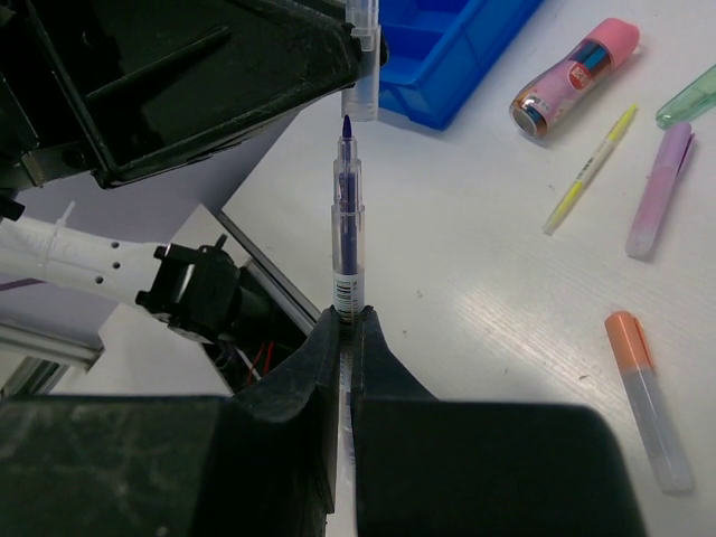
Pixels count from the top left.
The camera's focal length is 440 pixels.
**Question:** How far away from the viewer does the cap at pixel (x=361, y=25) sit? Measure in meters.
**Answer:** 0.111

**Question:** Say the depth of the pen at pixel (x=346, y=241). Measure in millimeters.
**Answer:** 131

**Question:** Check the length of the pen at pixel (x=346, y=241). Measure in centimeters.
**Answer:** 6.0

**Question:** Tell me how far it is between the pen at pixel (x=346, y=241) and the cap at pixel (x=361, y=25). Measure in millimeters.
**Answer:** 58

